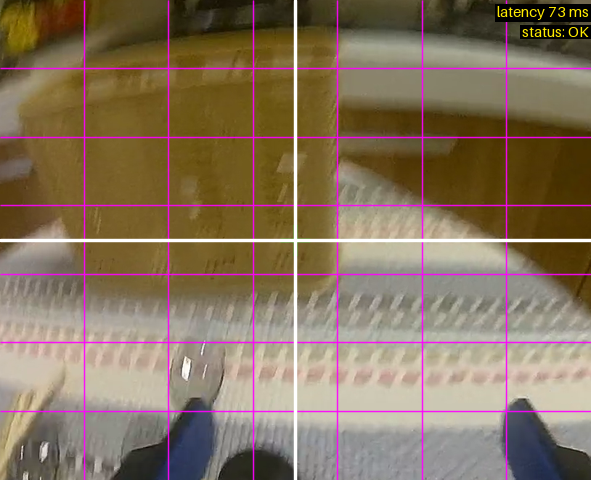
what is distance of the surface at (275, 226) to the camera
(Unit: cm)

25.1 centimeters

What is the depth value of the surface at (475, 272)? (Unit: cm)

28.4 centimeters

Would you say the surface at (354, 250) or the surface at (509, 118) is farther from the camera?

the surface at (509, 118)

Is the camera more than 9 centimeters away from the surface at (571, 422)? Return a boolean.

true

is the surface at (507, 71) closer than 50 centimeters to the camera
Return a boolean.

true

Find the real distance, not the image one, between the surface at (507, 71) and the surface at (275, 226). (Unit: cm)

27.5 centimeters

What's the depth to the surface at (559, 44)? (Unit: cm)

48.6 centimeters

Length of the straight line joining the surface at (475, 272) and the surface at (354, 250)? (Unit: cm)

8.6 centimeters

